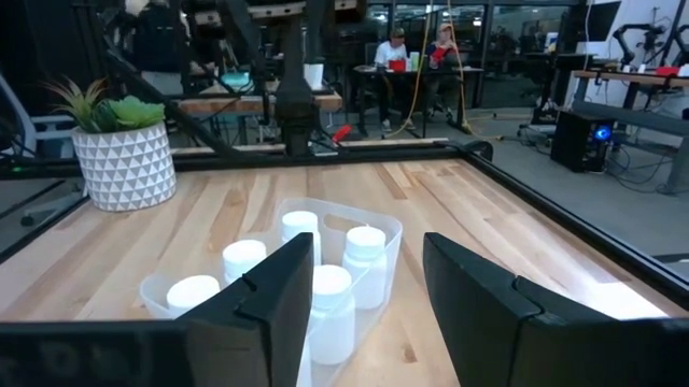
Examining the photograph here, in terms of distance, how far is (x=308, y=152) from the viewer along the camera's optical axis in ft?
2.481

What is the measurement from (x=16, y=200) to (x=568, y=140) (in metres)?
3.583

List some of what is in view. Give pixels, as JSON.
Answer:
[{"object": "basket", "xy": [392, 239]}]

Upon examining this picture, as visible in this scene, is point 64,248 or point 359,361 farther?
point 64,248

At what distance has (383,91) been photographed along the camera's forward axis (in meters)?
3.854

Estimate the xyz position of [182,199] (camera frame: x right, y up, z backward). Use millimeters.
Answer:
(-272, -9, -592)

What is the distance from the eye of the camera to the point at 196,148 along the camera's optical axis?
0.802 metres

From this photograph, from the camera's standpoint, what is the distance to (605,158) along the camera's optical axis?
2.981m

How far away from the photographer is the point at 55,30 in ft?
1.975

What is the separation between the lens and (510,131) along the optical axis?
406.6 cm

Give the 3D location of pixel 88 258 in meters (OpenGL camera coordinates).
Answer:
(-0.312, -0.079, -0.425)

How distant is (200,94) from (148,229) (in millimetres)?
1513

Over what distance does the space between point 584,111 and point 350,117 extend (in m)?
2.282

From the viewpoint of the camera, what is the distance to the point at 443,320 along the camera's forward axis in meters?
0.091

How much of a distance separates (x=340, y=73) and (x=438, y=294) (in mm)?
4033

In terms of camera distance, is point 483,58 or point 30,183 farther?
point 483,58

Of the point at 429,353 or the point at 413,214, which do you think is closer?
the point at 429,353

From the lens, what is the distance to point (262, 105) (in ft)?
5.302
